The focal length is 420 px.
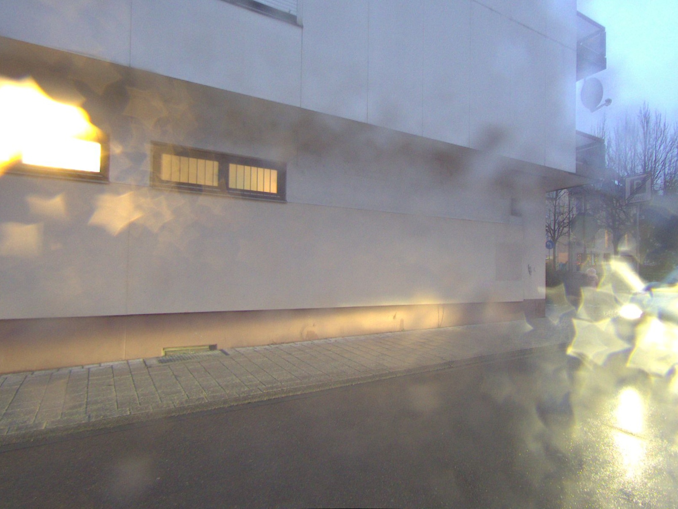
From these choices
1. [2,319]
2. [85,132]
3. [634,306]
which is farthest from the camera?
[634,306]

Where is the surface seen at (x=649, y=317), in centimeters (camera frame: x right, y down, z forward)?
(493, 97, 645)

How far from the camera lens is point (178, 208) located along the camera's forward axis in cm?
660

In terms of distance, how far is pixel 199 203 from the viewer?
6.76 meters

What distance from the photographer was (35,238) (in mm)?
5732

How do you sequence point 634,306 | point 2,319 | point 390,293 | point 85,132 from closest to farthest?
point 2,319
point 85,132
point 634,306
point 390,293

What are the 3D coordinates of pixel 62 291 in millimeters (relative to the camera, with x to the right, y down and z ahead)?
(-3779, 484, 5854)

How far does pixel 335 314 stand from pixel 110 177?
14.1ft

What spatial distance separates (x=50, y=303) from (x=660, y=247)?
35.9 meters

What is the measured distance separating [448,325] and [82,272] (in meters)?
6.90

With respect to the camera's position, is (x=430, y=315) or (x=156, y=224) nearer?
(x=156, y=224)

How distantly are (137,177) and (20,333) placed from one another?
8.24 ft

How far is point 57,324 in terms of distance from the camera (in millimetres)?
5841

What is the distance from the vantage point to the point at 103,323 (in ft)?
19.9

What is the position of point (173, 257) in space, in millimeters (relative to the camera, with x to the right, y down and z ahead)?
(-2551, 48, 6553)

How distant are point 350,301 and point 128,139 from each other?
15.0 feet

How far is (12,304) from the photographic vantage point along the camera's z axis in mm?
5604

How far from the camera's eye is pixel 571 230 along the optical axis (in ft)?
46.0

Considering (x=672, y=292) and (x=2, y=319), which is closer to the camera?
(x=2, y=319)

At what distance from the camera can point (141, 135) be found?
6.37 metres

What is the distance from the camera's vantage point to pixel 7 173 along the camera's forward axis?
5.58 meters

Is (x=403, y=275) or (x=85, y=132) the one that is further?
(x=403, y=275)

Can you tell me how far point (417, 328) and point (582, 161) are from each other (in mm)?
6531
